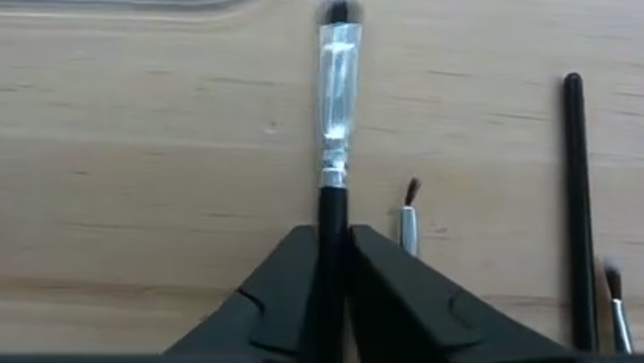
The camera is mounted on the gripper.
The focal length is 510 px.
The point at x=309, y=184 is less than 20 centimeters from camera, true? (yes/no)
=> Yes.
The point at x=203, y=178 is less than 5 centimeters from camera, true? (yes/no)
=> No.
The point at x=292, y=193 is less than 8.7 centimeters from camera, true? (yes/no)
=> No.
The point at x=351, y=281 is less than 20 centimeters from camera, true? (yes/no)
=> Yes.
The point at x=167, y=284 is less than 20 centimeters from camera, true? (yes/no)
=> Yes.
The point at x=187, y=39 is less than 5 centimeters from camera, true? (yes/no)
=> No.
